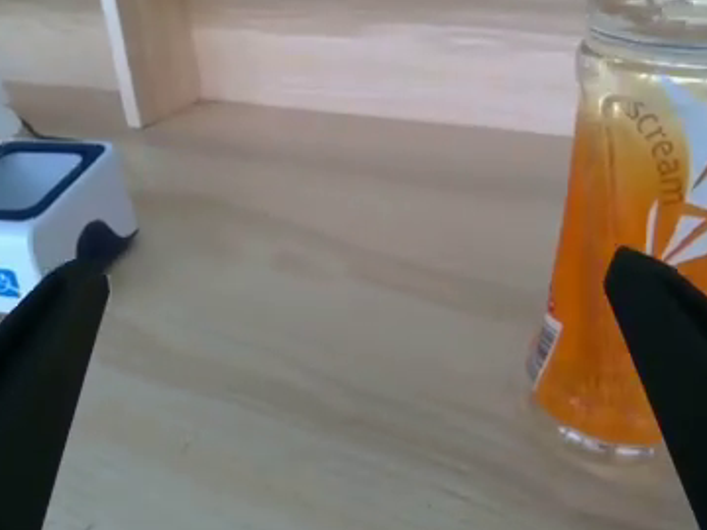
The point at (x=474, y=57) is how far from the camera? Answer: 0.584 meters
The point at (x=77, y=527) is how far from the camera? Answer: 0.248 meters
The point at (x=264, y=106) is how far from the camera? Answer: 0.698 meters
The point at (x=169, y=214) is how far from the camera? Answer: 0.485 meters
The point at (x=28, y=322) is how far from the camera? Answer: 0.095 meters
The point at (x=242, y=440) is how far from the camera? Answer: 0.284 meters
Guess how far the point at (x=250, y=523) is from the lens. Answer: 0.248 meters
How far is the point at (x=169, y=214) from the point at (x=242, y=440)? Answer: 0.249 meters
